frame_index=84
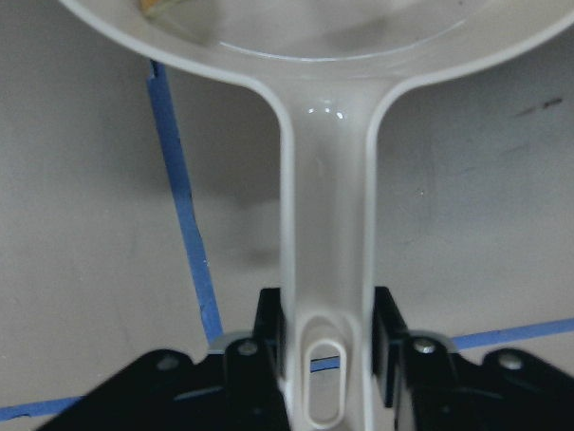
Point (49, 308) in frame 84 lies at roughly 236 millimetres from the camera.
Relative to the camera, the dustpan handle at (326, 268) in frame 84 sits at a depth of 160 millimetres.
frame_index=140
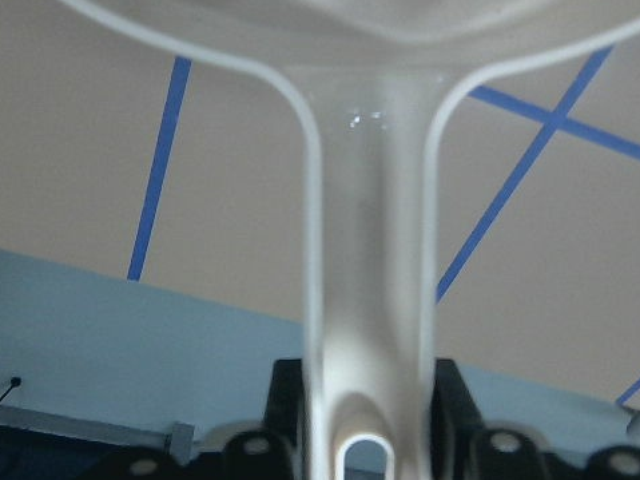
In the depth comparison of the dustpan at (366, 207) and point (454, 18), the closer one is the dustpan at (366, 207).
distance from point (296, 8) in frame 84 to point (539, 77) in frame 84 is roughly 133 millimetres
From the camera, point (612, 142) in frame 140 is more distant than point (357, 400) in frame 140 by 265 millimetres.
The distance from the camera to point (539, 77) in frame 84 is 225 millimetres.
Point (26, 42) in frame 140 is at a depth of 364 millimetres.
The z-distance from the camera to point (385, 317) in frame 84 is 131 millimetres.
